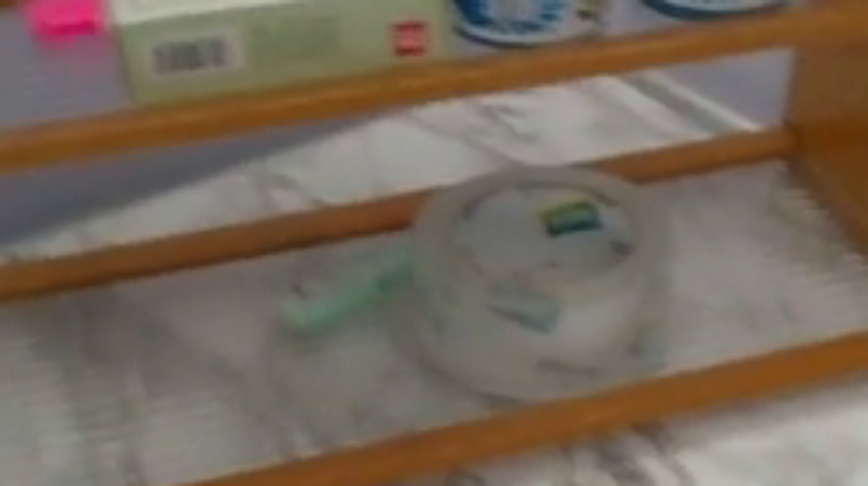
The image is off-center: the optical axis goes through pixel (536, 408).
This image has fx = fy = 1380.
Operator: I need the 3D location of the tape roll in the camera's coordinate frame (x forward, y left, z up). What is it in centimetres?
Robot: (59.5, -0.4, 6.4)
